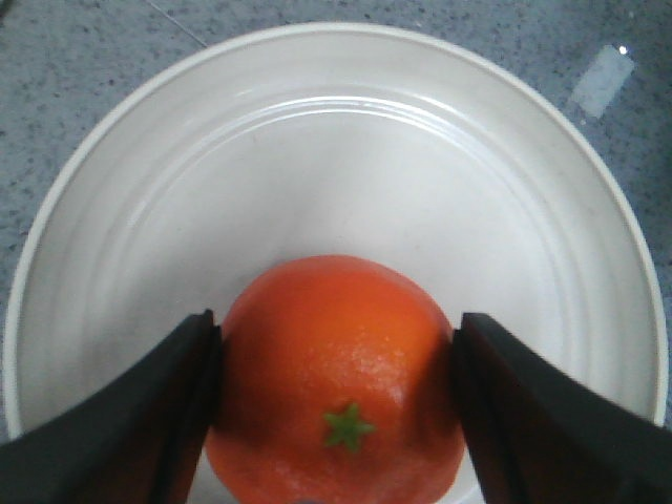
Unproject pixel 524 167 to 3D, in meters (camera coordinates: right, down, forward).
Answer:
(0.070, -0.023, 0.192)

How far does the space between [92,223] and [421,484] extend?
12.2 centimetres

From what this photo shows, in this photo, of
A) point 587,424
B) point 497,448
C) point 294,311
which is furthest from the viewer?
point 294,311

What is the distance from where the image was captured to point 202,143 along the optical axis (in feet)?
0.600

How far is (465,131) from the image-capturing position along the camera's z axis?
19.7 centimetres

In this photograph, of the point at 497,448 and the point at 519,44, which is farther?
the point at 519,44

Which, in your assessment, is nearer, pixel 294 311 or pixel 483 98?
pixel 294 311

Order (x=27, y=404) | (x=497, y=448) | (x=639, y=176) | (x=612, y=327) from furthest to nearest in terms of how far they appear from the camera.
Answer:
(x=639, y=176) > (x=612, y=327) > (x=27, y=404) > (x=497, y=448)

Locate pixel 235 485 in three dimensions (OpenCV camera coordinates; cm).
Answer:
(-2.2, 5.6, 11.3)

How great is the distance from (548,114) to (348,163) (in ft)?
0.240

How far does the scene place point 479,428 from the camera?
104 millimetres

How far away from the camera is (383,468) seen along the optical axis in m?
0.105

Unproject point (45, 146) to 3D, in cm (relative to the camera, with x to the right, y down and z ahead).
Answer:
(-10.3, -2.9, 18.4)

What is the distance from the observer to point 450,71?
0.615 feet

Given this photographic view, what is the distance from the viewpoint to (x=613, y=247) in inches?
7.06

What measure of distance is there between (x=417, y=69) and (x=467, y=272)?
0.077 metres

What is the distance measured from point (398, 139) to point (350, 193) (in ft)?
0.094

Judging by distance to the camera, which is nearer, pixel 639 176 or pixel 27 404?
pixel 27 404

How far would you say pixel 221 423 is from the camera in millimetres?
115

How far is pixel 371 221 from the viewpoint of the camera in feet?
0.629

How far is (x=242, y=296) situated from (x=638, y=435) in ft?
0.296

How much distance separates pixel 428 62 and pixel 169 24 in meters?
0.102

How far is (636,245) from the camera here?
0.173 metres
